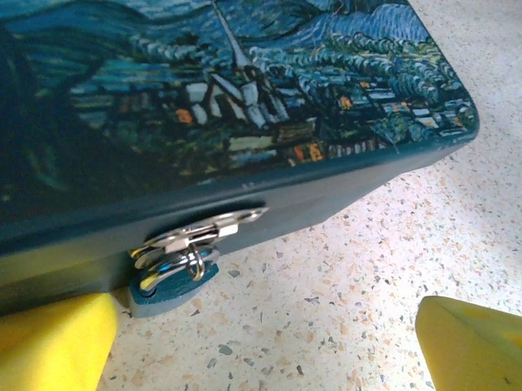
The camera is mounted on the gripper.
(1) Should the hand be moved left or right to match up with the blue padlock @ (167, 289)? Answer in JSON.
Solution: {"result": "left"}
